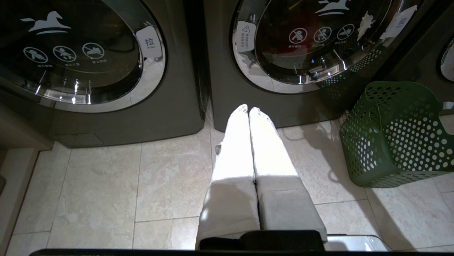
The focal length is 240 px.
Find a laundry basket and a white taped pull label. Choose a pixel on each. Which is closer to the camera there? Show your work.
Laundry basket: at (398, 143), depth ≈ 102.6 cm
White taped pull label: at (245, 35), depth ≈ 65.3 cm
Comparison: 65.3 < 102.6
Answer: white taped pull label
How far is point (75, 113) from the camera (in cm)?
86.9
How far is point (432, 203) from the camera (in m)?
0.966
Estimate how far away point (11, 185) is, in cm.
100.1
